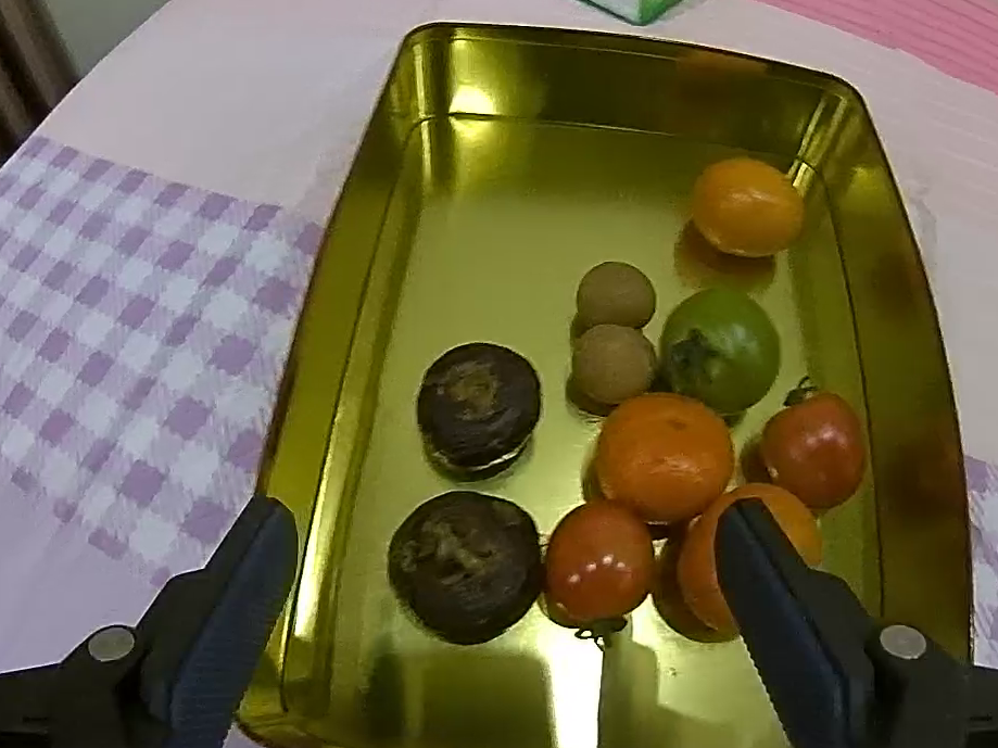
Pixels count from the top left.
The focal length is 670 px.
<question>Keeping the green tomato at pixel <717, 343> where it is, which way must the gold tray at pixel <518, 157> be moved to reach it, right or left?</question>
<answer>right</answer>
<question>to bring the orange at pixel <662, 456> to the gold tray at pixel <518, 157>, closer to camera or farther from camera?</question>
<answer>farther</answer>
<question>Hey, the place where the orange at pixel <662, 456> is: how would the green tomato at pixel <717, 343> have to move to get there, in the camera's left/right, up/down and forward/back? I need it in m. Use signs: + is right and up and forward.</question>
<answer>(-0.020, -0.029, -0.018)</answer>
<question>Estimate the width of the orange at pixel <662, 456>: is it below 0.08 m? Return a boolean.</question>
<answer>True</answer>
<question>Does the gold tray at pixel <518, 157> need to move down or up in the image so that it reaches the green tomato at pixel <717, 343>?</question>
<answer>down</answer>
